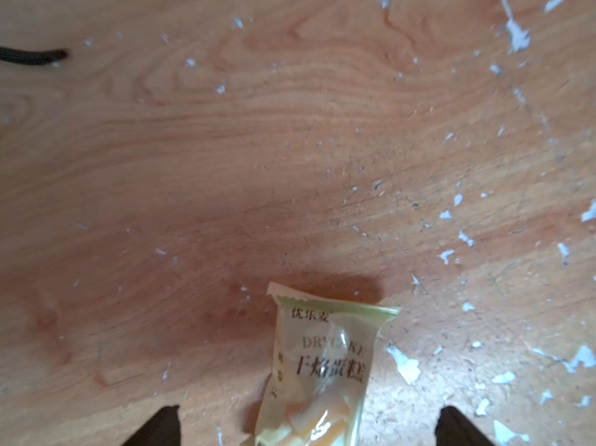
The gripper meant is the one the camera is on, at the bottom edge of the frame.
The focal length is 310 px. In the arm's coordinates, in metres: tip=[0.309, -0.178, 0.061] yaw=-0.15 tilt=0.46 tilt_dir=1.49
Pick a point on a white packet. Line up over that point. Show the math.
White packet: at (306, 431)
Spot straight below the gripper: (304, 385)
Gap right in the image: about 0.001 m
Gap up in the image: about -0.017 m
Image right, in the arm's axes = (cos(yaw), sin(yaw)) = (cos(-0.15), sin(-0.15)) = (0.989, -0.149)
Image up, in the arm's axes = (-sin(yaw), cos(yaw)) = (0.149, 0.989)
Move = gap right * image right + gap up * image up = 0.001 * (0.989, -0.149) + (-0.017) * (0.149, 0.989) = (-0.002, -0.017) m
Goal = tip + move = (0.309, -0.178) + (-0.002, -0.017) = (0.307, -0.195) m
Distance to move = sqrt((-0.002)^2 + (-0.017)^2) = 0.017 m
Lined up to begin with (within 0.02 m)? 0.017 < 0.02, so yes
